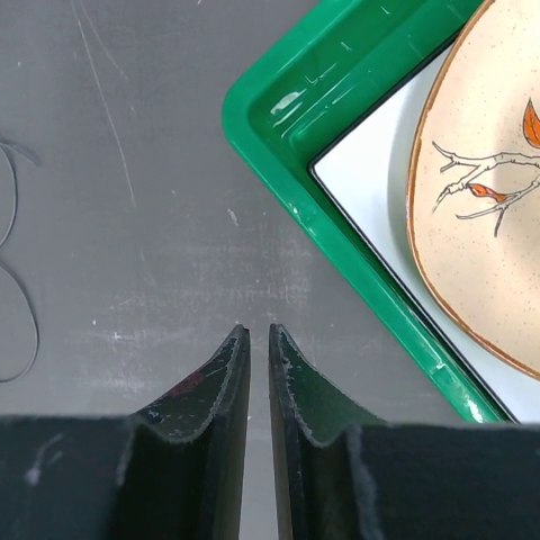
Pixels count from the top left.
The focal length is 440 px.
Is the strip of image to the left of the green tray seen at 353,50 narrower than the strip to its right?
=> No.
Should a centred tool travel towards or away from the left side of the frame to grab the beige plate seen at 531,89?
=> Away from.
